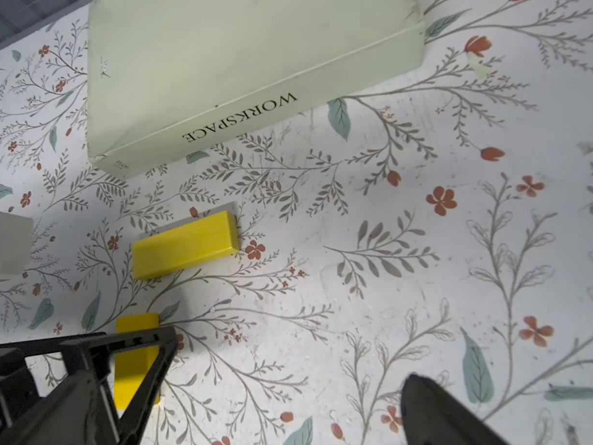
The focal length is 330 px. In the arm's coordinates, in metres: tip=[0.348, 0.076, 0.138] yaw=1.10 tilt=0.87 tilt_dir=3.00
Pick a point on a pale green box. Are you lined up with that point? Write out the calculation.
Pale green box: at (274, 16)
Where the gripper would land if it went straight down: (326, 363)
Error right in the image ≈ -0.014 m
Error up in the image ≈ 0.225 m
Image right, in the arm's axes = (cos(yaw), sin(yaw)) = (cos(1.10), sin(1.10)) = (0.454, 0.891)
Image up, in the arm's axes = (-sin(yaw), cos(yaw)) = (-0.891, 0.454)
Move = error right * image right + error up * image up = -0.014 * (0.454, 0.891) + 0.225 * (-0.891, 0.454) = (-0.207, 0.090) m
Goal = tip + move = (0.348, 0.076) + (-0.207, 0.090) = (0.141, 0.166) m
Length of the move = sqrt((-0.207)^2 + 0.090^2) = 0.226 m
Lined up (within 0.02 m)? 0.226 >= 0.02, so no
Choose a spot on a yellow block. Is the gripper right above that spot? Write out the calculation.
Yellow block: at (203, 241)
Where the gripper would land if it went straight down: (326, 363)
Error right in the image ≈ -0.083 m
Error up in the image ≈ 0.078 m
Image right, in the arm's axes = (cos(yaw), sin(yaw)) = (cos(1.10), sin(1.10)) = (0.454, 0.891)
Image up, in the arm's axes = (-sin(yaw), cos(yaw)) = (-0.891, 0.454)
Move = error right * image right + error up * image up = -0.083 * (0.454, 0.891) + 0.078 * (-0.891, 0.454) = (-0.107, -0.039) m
Goal = tip + move = (0.348, 0.076) + (-0.107, -0.039) = (0.241, 0.037) m
Length of the move = sqrt((-0.107)^2 + (-0.039)^2) = 0.114 m
Lined up (within 0.02 m)? 0.114 >= 0.02, so no
